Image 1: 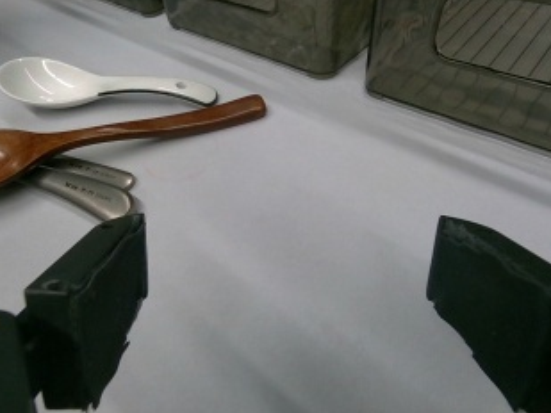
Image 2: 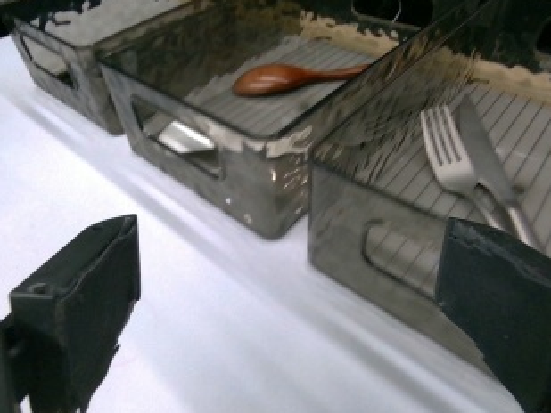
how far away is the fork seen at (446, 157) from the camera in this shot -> It's about 27.3 centimeters away.
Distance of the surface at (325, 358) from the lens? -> Around 18.3 centimeters.
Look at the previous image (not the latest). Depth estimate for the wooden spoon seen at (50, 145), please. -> I'd say 18.1 centimeters.
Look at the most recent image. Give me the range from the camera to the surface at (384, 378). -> It's roughly 17.7 centimeters from the lens.
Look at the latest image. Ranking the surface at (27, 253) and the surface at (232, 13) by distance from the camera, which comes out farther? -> Probably the surface at (232, 13).
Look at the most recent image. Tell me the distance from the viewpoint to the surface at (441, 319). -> The camera is 17.4 centimeters from the surface at (441, 319).
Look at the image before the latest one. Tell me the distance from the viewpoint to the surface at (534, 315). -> Its depth is about 6.5 centimeters.
